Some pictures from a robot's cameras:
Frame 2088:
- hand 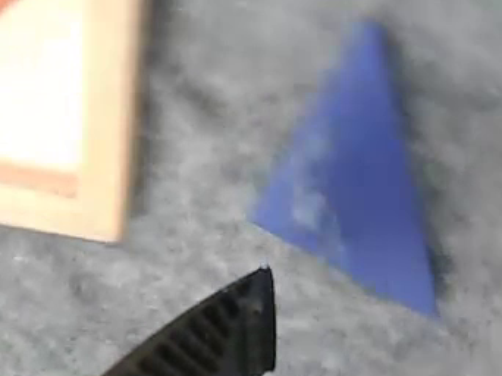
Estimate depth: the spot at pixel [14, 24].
Looks like 132 mm.
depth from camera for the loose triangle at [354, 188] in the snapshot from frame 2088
The loose triangle at [354, 188] in the snapshot from frame 2088 sits about 140 mm away.
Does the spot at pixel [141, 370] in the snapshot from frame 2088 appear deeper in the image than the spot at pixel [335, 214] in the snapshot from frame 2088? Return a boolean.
False
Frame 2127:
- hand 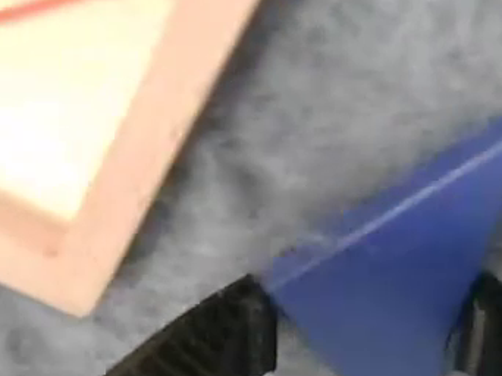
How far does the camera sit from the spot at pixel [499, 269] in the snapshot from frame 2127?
Approximately 111 mm.
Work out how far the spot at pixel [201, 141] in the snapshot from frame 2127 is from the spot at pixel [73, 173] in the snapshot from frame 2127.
I get 22 mm.
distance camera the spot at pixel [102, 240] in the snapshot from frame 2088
Roughly 143 mm from the viewpoint.
